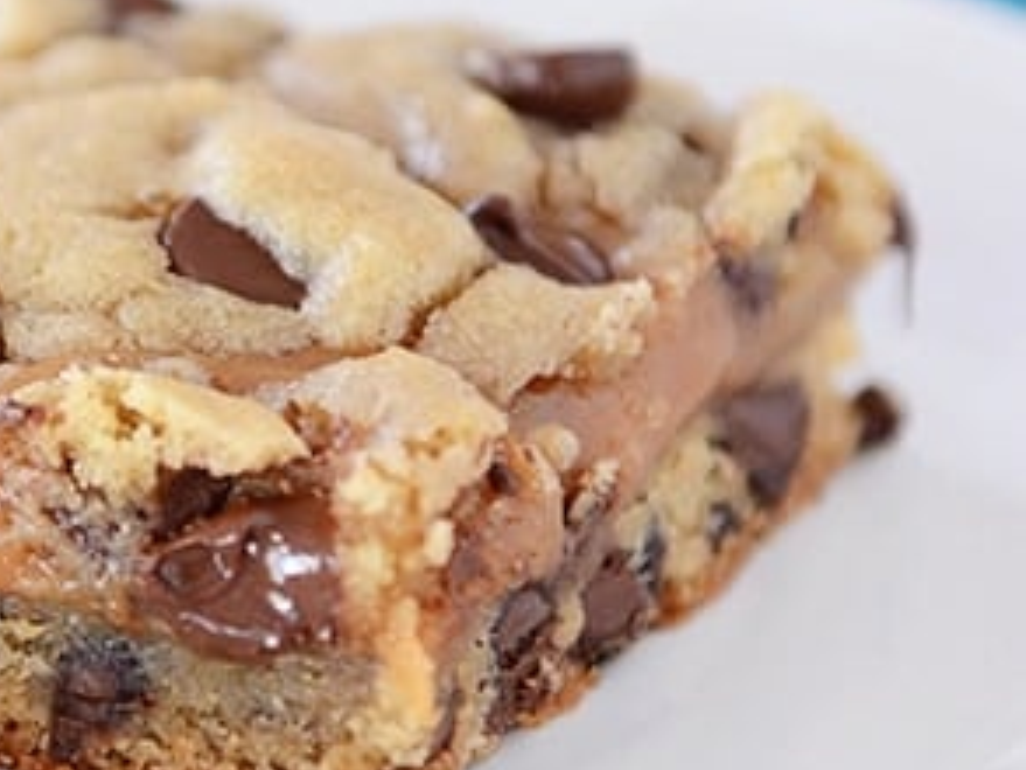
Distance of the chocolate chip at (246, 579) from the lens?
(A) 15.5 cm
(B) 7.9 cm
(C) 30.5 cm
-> (C) 30.5 cm
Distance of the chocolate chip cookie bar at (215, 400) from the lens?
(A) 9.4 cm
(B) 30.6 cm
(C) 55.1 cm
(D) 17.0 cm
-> (B) 30.6 cm
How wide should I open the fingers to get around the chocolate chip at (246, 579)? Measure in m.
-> 0.011 m.
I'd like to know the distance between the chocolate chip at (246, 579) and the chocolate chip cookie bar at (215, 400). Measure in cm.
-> 1.0 cm.
